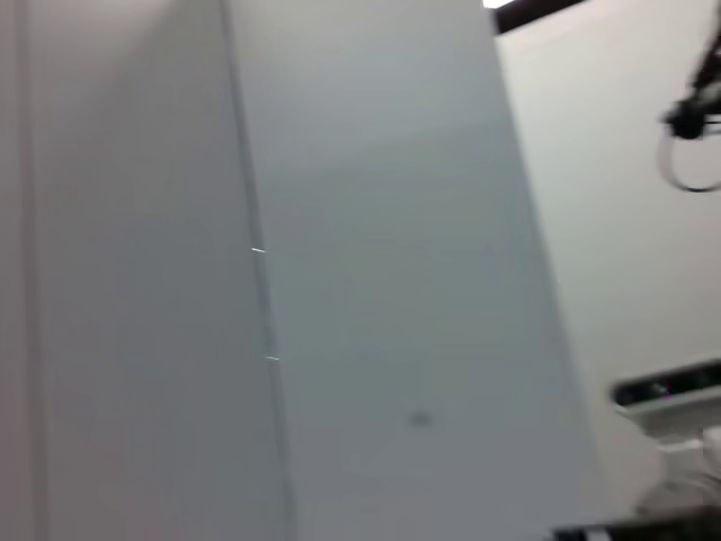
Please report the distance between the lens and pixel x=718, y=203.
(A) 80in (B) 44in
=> (B)
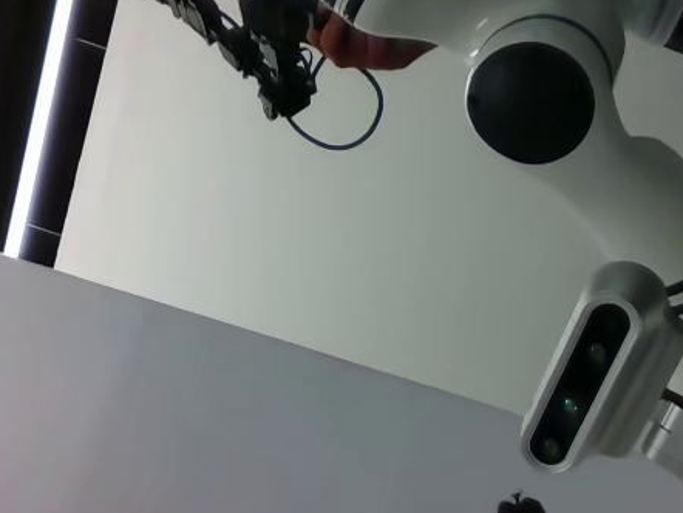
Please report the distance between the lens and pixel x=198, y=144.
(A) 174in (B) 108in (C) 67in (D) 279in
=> (C)
